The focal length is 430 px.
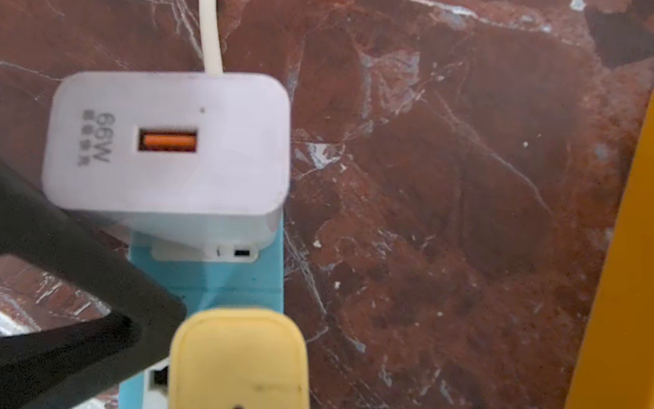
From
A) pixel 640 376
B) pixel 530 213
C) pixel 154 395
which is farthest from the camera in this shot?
pixel 530 213

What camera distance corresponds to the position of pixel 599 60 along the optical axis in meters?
0.196

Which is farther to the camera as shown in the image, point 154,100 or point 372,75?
point 372,75

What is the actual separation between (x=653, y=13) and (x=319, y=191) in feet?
0.498

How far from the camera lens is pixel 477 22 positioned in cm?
19.2

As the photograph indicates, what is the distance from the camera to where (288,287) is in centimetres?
16.2

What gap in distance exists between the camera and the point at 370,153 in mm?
175

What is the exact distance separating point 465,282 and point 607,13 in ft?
0.393

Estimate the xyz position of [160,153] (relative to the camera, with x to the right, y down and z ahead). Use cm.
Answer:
(-3.4, -1.0, 8.2)

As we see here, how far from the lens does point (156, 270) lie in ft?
0.411

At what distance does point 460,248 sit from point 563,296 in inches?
1.49

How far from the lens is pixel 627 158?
190 millimetres

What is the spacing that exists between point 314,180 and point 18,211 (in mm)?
118

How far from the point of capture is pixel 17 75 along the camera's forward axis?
0.517 feet

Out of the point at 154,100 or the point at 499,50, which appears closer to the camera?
the point at 154,100

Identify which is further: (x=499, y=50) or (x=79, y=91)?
(x=499, y=50)

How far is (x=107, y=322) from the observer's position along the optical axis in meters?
0.106

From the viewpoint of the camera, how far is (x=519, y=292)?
0.574 ft

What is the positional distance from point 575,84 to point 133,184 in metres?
0.179

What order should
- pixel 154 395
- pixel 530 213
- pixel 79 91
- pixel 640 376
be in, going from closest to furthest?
pixel 79 91
pixel 154 395
pixel 640 376
pixel 530 213

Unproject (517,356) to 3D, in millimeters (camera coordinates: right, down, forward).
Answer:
(63, 49, 171)

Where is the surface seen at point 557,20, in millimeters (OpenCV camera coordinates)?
(90, -70, 197)
